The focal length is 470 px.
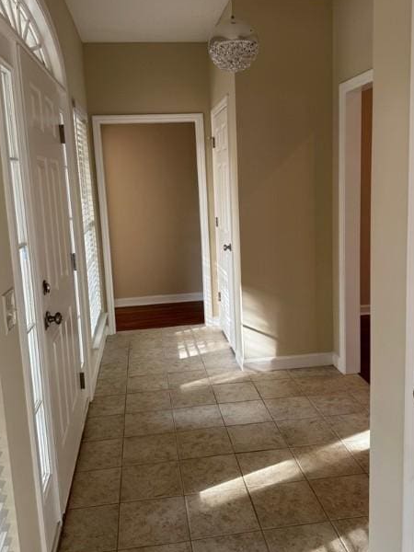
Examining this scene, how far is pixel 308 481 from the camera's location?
2395 millimetres

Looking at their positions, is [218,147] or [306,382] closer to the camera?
[306,382]

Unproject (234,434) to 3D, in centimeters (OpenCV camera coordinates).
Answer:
(16, 95, 284)

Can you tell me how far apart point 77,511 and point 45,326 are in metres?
0.91

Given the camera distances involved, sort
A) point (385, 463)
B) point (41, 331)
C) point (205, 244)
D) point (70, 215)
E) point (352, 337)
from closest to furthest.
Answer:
point (385, 463), point (41, 331), point (70, 215), point (352, 337), point (205, 244)

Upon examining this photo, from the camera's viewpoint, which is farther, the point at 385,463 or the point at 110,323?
the point at 110,323

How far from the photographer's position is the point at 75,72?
3.59 m

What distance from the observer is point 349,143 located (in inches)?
129

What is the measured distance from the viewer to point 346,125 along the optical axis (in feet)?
10.7

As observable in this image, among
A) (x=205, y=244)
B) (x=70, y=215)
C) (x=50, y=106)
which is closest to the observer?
(x=50, y=106)

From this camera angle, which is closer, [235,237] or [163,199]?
[235,237]

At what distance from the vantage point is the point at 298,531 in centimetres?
207

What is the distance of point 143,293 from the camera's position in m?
5.97

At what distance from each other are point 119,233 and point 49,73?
131 inches

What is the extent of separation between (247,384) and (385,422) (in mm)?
2022

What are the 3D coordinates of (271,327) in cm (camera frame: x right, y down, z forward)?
(51, 40, 367)

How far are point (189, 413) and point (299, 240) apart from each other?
1499mm

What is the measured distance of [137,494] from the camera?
2352 mm

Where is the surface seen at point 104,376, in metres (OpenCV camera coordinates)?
(-0.82, 0.80, 3.77)

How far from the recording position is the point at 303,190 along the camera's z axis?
349 cm

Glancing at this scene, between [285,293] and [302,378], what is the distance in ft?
2.15

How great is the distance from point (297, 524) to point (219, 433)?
32.8 inches

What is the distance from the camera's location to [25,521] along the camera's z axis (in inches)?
62.4
